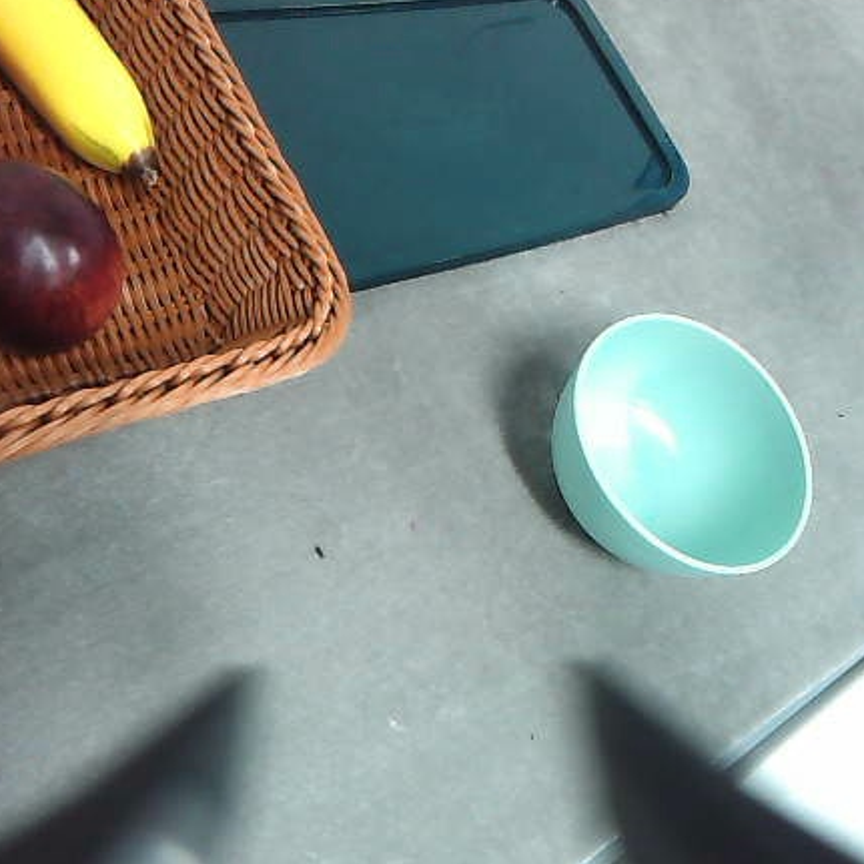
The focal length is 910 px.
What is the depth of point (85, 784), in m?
0.30
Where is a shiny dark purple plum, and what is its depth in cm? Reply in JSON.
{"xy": [25, 253], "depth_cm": 29.0}
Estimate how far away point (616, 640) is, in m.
0.40
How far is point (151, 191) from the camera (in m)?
0.38
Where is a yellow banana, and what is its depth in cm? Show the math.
Pixel: (65, 69)
Opposite edges: (33, 105), (110, 47)
Span in the image = √((110 - 33)² + (105 - 47)²) = 96 px
True span ≈ 3.7 cm
Distance from the camera = focal length · true span / span in the image = 910 · 3.7 / 96 = 35.1 cm
